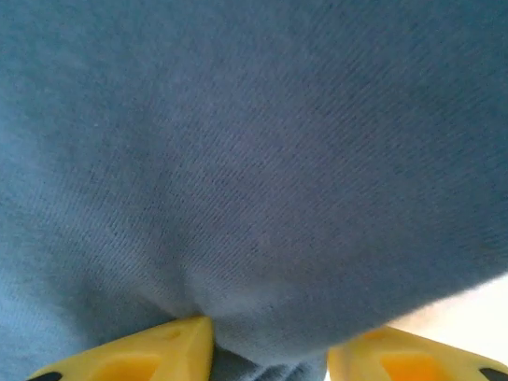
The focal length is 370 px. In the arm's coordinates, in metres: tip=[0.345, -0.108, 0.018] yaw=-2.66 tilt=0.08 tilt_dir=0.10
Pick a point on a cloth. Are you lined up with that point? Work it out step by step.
Cloth: at (270, 156)
Spot straight below the gripper: (267, 333)
Offset right in the picture ≈ 0.001 m
Offset up in the picture ≈ 0.048 m
Picture right, in the arm's axes = (cos(yaw), sin(yaw)) = (cos(-2.66), sin(-2.66)) = (-0.886, -0.463)
Picture up, in the arm's axes = (-sin(yaw), cos(yaw)) = (0.463, -0.886)
Move = offset right * picture right + offset up * picture up = 0.001 * (-0.886, -0.463) + 0.048 * (0.463, -0.886) = (0.021, -0.043) m
Target = tip + move = (0.345, -0.108) + (0.021, -0.043) = (0.366, -0.151) m
Distance to move = sqrt(0.021^2 + (-0.043)^2) = 0.048 m
Lined up (within 0.02 m)? 0.048 >= 0.02, so no
